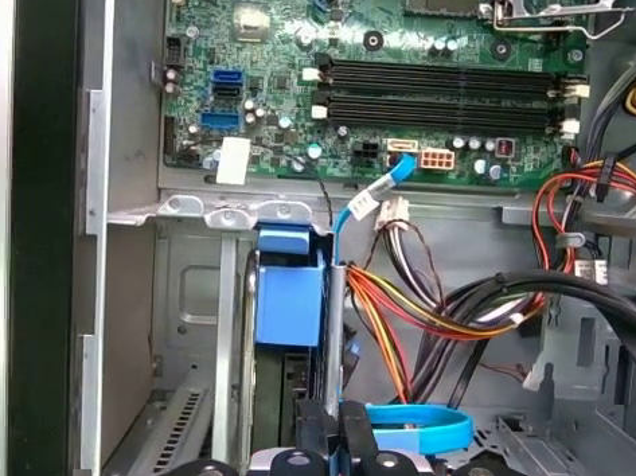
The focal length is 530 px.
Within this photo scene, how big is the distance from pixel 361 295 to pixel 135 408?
13.2 centimetres

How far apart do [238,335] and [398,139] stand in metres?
0.166

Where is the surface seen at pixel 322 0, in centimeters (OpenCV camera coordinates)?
(0.2, -13.3, 29.3)

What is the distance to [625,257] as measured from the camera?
27.1 centimetres

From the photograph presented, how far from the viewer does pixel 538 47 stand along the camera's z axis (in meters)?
0.310

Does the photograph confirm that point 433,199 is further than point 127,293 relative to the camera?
Yes

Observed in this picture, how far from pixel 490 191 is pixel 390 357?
12.7 cm

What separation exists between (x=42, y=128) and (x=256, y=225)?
71 mm

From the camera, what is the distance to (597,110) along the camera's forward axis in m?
0.317

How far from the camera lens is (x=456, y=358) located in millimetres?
341

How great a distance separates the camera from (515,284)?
278mm

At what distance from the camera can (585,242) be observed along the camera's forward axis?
292mm

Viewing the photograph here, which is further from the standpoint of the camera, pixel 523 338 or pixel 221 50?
pixel 523 338

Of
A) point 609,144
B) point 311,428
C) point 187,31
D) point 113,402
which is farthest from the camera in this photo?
point 609,144

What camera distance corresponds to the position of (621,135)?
327 millimetres

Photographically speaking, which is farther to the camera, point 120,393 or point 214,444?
point 120,393

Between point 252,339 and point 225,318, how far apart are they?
1.2 centimetres

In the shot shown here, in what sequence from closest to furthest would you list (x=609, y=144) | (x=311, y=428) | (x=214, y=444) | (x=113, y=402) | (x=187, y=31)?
(x=311, y=428), (x=214, y=444), (x=113, y=402), (x=187, y=31), (x=609, y=144)

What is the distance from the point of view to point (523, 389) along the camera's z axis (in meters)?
0.345

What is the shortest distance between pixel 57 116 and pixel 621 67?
31.8 centimetres

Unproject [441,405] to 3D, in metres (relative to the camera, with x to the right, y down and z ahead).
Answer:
(0.077, 0.105, 0.340)

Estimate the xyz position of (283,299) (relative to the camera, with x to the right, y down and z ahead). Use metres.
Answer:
(-0.012, 0.020, 0.177)

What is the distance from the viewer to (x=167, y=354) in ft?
1.091
